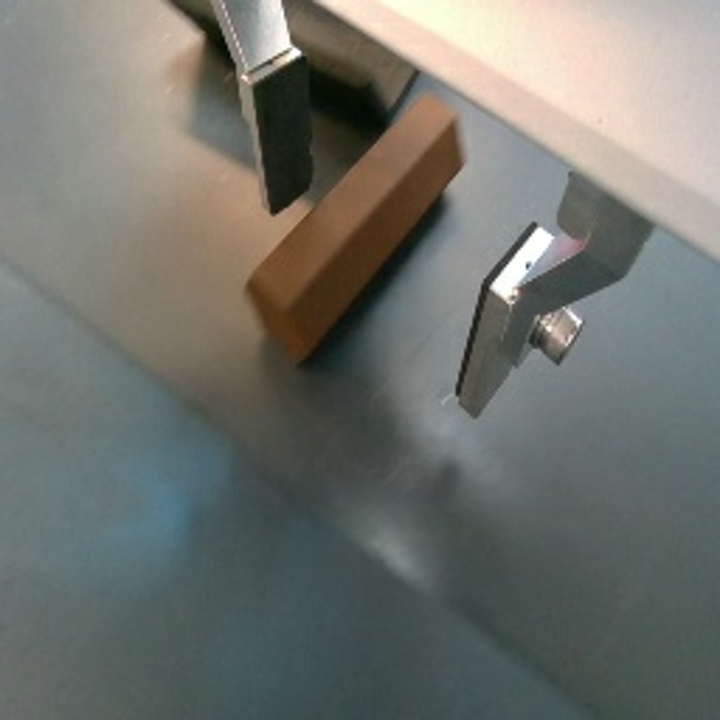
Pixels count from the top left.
For this image, determine the depth of the surface at (x=566, y=172). Round it. 21 cm.
Need to know if the surface at (x=485, y=552) is further from the camera than the surface at (x=142, y=656). Yes
Less than 30 cm between the lens and the surface at (x=282, y=257)? Yes
Tell me the distance from the camera to the surface at (x=150, y=670). Round it. 8 cm, roughly.
Say how far the surface at (x=361, y=344) is from the surface at (x=566, y=172). Round it. Somewhere around 12 cm.
what depth is the surface at (x=361, y=344) at
Round it. Roughly 18 cm from the viewpoint.
distance from camera to the surface at (x=625, y=611)? Round it. Somewhere near 14 cm.
